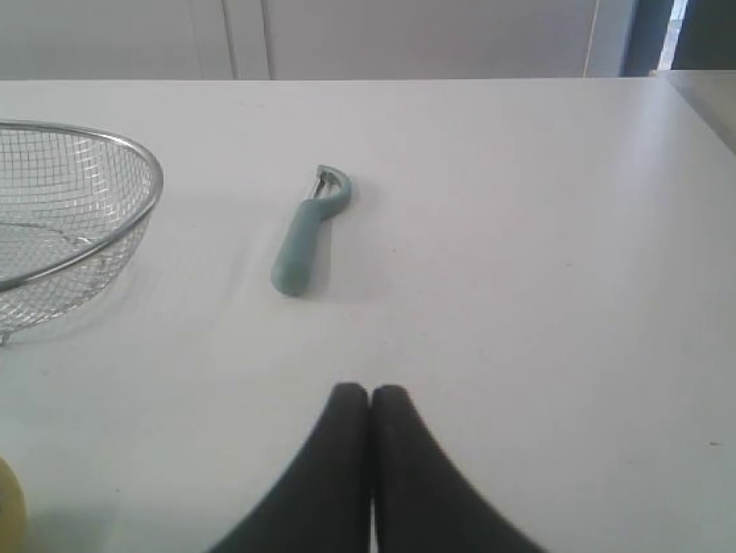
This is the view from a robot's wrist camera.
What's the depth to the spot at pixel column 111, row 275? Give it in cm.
39.4
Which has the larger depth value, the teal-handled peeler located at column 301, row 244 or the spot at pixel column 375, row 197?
spot at pixel column 375, row 197
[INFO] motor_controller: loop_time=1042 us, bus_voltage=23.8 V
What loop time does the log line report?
The reported loop time is 1042 us.
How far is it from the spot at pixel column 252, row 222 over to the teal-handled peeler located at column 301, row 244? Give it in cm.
6.3
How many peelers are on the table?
One peeler
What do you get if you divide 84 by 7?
12
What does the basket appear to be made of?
It appears to be made of metal wire mesh.
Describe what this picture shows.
A teal peeler lies on a white table, with a wire mesh basket partly in view on the left. Part of a yellow object shows in the lower left corner, and dark gripper fingers reach in from the bottom edge.
